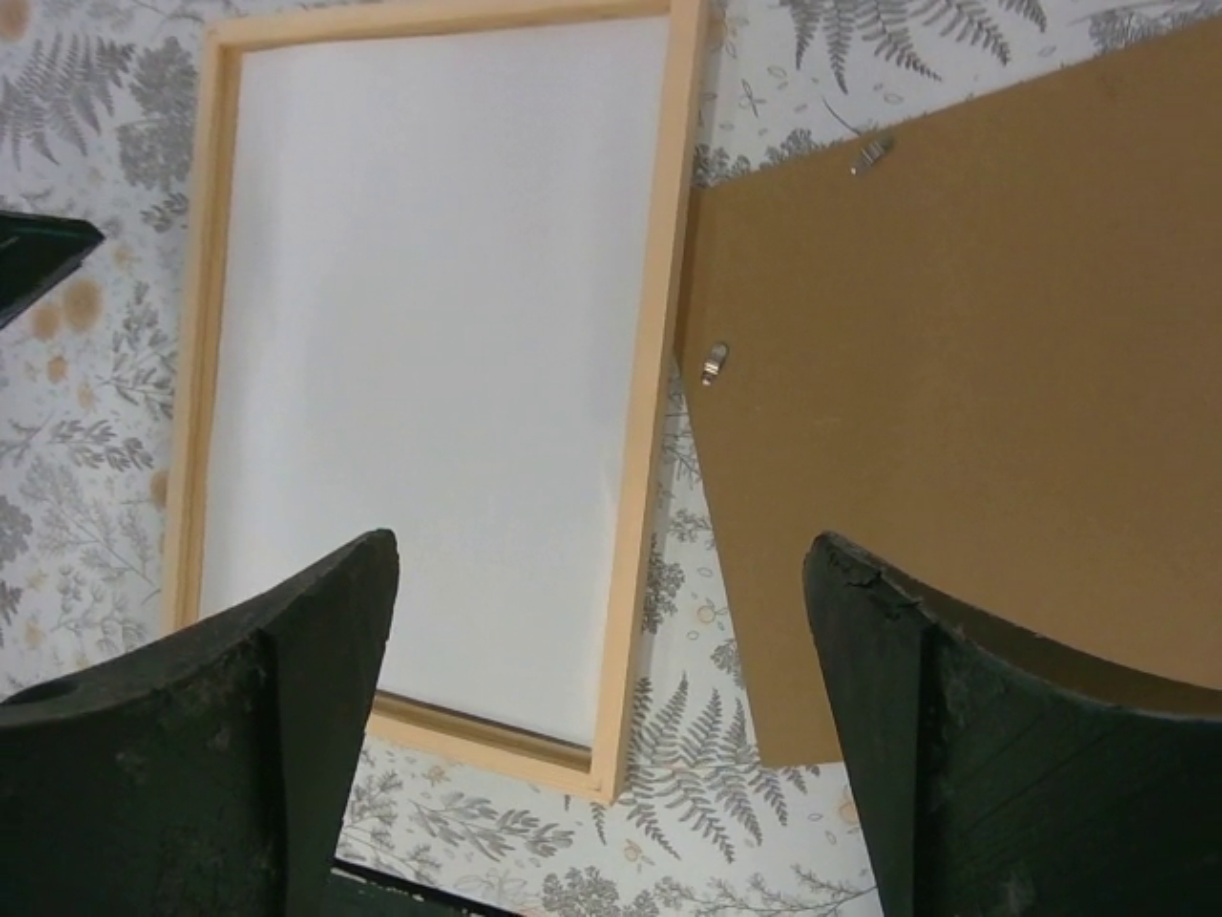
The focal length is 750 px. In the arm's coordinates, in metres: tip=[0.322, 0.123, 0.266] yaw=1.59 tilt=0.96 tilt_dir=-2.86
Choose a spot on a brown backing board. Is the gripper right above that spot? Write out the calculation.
Brown backing board: pixel (969, 383)
Where the gripper would land: (769, 506)
Gap right in the picture ≈ 0.095 m
Gap up in the picture ≈ 0.059 m
Picture right, in the arm's axes = (cos(yaw), sin(yaw)) = (cos(1.59), sin(1.59)) = (-0.019, 1.000)
Picture up, in the arm's axes = (-sin(yaw), cos(yaw)) = (-1.000, -0.019)
Move = gap right · picture right + gap up · picture up = 0.095 · (-0.019, 1.000) + 0.059 · (-1.000, -0.019) = (-0.061, 0.094) m
Goal = tip + move = (0.322, 0.123) + (-0.061, 0.094) = (0.261, 0.217) m
Distance to move = √((-0.061)² + 0.094²) = 0.112 m
Lined up (within 0.02 m)? 0.112 ≥ 0.02, so no
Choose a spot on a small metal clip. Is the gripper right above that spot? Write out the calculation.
Small metal clip: pixel (715, 362)
Where the gripper would land: (769, 506)
Gap right in the picture ≈ -0.027 m
Gap up in the picture ≈ 0.077 m
Picture right, in the arm's axes = (cos(yaw), sin(yaw)) = (cos(1.59), sin(1.59)) = (-0.019, 1.000)
Picture up, in the arm's axes = (-sin(yaw), cos(yaw)) = (-1.000, -0.019)
Move = gap right · picture right + gap up · picture up = -0.027 · (-0.019, 1.000) + 0.077 · (-1.000, -0.019) = (-0.076, -0.028) m
Goal = tip + move = (0.322, 0.123) + (-0.076, -0.028) = (0.246, 0.095) m
Distance to move = √((-0.076)² + (-0.028)²) = 0.081 m
Lined up (within 0.02 m)? 0.081 ≥ 0.02, so no
